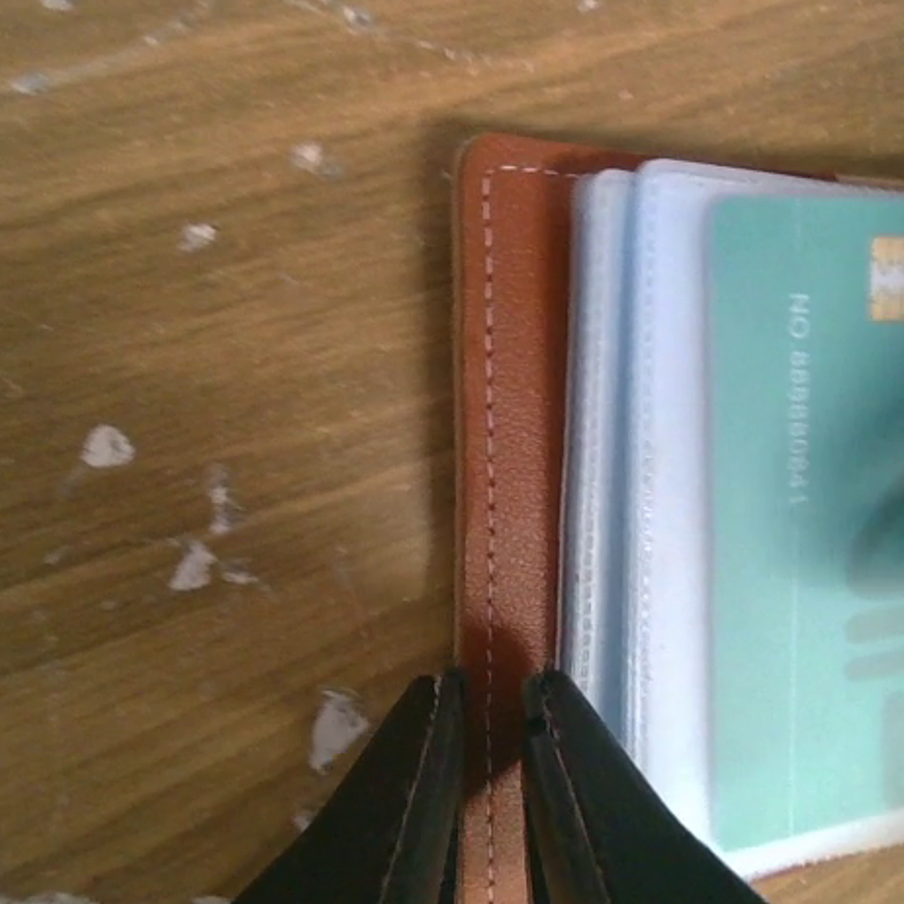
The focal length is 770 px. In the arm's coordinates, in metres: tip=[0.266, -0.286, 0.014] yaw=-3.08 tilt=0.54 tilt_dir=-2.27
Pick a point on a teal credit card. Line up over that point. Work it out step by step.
Teal credit card: at (856, 312)
Spot straight below the gripper: (491, 723)
Offset right in the picture ≈ 0.047 m
Offset up in the picture ≈ 0.051 m
Picture right, in the arm's axes = (cos(yaw), sin(yaw)) = (cos(-3.08), sin(-3.08)) = (-0.998, -0.062)
Picture up, in the arm's axes = (-sin(yaw), cos(yaw)) = (0.062, -0.998)
Move = offset right × picture right + offset up × picture up = 0.047 × (-0.998, -0.062) + 0.051 × (0.062, -0.998) = (-0.044, -0.054) m
Goal = tip + move = (0.266, -0.286) + (-0.044, -0.054) = (0.222, -0.340) m
Distance to move = √((-0.044)² + (-0.054)²) = 0.070 m
Lined up already (within 0.02 m)? 0.070 ≥ 0.02, so no
